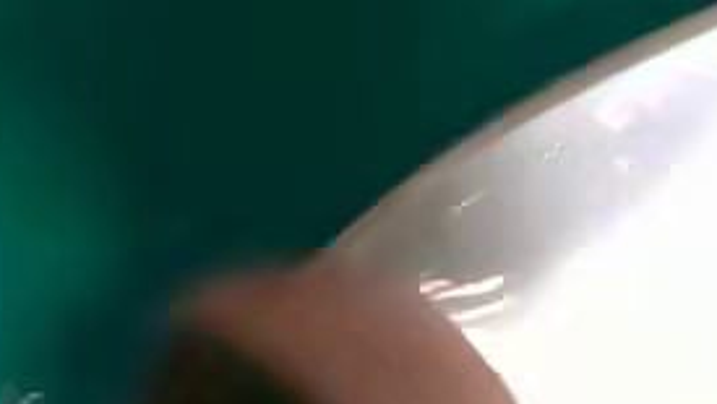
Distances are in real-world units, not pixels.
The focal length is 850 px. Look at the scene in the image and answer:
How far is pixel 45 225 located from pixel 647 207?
2.95 inches

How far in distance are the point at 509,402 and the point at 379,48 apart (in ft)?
0.17

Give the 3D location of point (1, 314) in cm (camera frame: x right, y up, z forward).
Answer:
(-5.0, -1.5, 11.1)

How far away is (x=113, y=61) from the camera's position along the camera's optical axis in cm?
9.8

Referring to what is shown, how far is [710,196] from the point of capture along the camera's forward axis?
11.2 centimetres

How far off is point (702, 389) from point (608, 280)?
0.02 metres

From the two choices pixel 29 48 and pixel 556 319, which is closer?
pixel 29 48

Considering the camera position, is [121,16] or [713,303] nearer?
[121,16]

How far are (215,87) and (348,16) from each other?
0.02 m

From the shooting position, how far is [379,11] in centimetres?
10.1

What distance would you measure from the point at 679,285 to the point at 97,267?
7.5 centimetres

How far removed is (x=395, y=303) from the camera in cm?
11.2

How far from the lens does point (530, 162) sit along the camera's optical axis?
10.9 centimetres

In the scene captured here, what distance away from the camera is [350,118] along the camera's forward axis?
0.10m

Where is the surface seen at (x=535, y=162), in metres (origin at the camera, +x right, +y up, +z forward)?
(0.020, 0.004, 0.109)

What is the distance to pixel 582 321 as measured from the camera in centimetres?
11.8

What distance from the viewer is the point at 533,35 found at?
0.10 m

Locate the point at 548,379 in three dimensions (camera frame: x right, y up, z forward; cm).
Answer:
(2.5, -2.4, 12.0)

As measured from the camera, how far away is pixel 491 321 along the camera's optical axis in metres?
0.12
